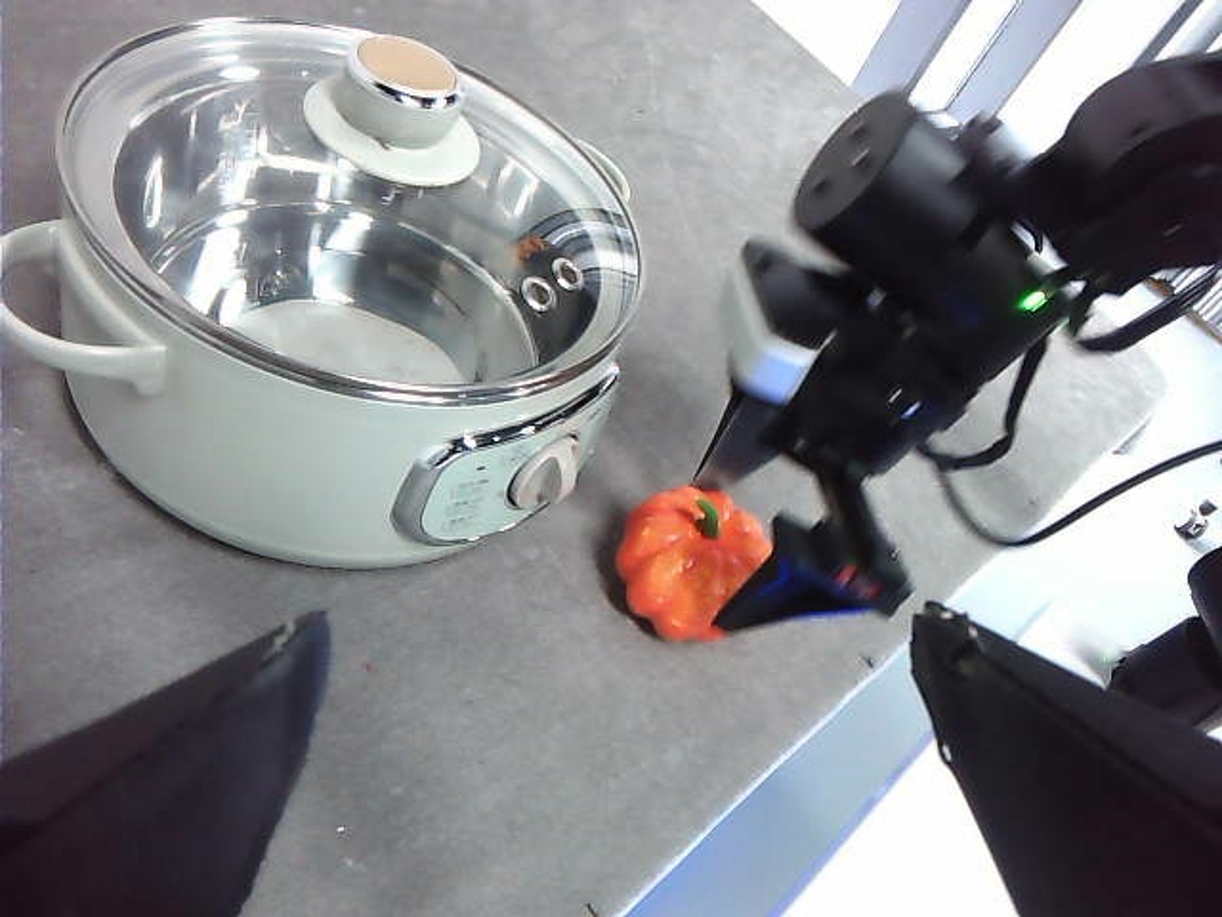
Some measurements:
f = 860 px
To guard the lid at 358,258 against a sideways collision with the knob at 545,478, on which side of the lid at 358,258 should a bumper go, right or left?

right

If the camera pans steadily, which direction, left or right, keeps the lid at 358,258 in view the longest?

left

